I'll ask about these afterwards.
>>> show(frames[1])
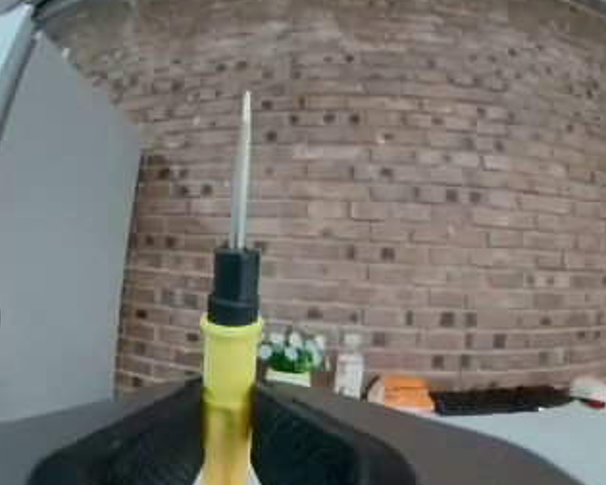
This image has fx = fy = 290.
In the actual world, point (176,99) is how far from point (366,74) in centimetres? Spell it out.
Sixty-eight centimetres.
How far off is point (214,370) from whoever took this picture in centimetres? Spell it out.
Ten centimetres.
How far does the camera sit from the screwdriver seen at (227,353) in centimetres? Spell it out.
Ten centimetres.
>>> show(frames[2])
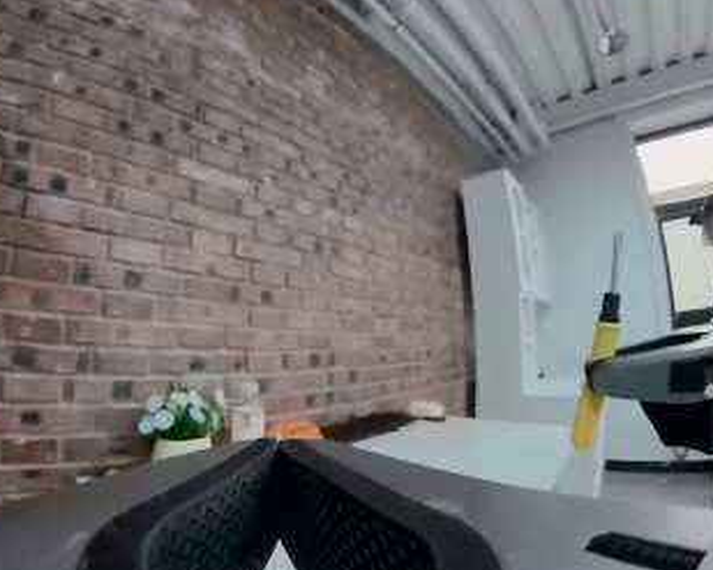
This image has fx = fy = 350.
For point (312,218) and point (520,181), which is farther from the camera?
Point (520,181).
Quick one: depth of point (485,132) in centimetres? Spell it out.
Two hundred sixty-nine centimetres.
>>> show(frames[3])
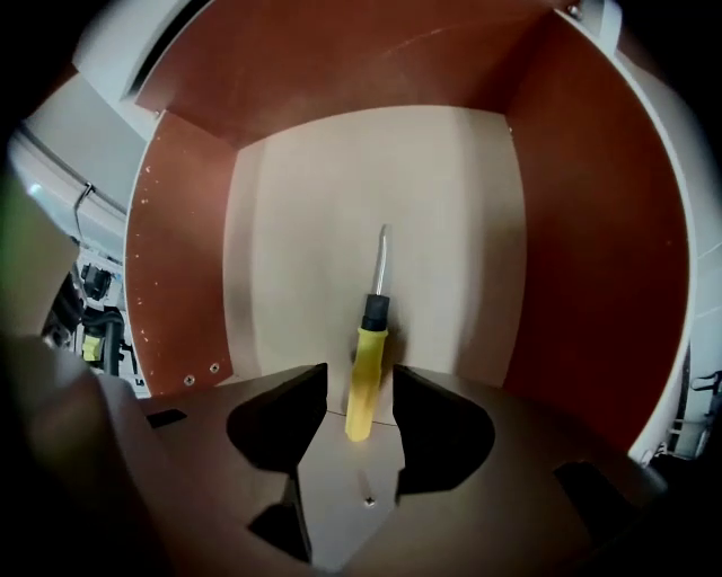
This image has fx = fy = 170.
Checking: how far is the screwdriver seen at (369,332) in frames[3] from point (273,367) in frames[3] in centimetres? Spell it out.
Eleven centimetres.
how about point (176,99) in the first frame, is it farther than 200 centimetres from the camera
Nope.
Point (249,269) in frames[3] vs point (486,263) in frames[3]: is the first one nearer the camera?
Nope.
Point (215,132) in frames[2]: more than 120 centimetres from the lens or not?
Nope.
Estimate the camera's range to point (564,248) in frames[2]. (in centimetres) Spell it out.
Two hundred seventy-three centimetres.
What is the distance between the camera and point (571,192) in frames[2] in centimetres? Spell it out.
Two hundred seventy-four centimetres.
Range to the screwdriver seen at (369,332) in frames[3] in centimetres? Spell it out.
Eleven centimetres.
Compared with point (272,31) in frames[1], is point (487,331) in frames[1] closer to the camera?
Yep.
